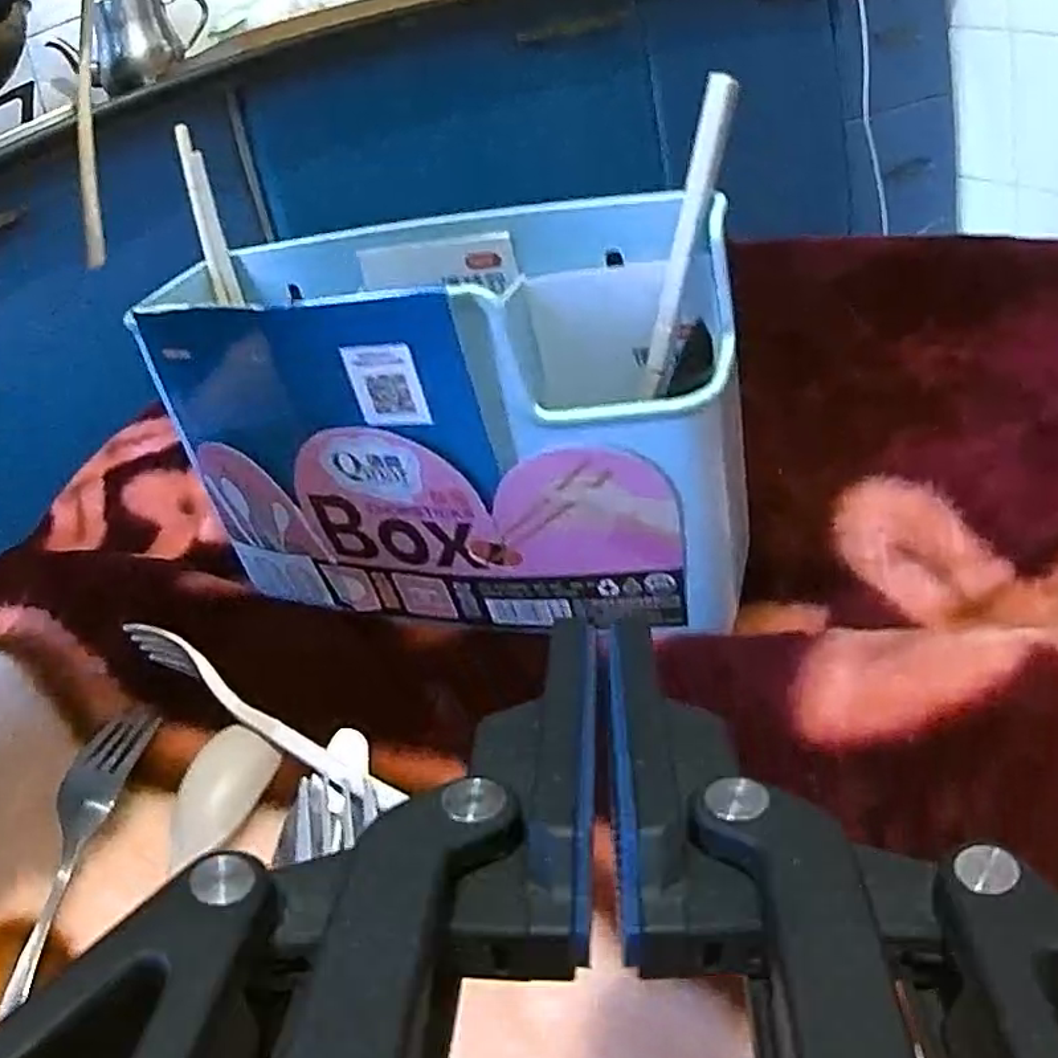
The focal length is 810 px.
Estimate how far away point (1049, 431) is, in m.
0.279
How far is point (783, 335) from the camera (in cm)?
38.5
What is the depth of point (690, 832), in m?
0.074
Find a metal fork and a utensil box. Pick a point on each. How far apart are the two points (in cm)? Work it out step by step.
Metal fork: pixel (93, 785), depth ~ 19.7 cm
Utensil box: pixel (416, 420), depth ~ 20.8 cm
Offset in the image plane ~ 15.4 cm
Depth offset = 20.8 - 19.7 = 1.1 cm
Total distance = sqrt(offset in the image plane**2 + depth offset**2) = sqrt(15.4**2 + 1.1**2) = 15.4 cm
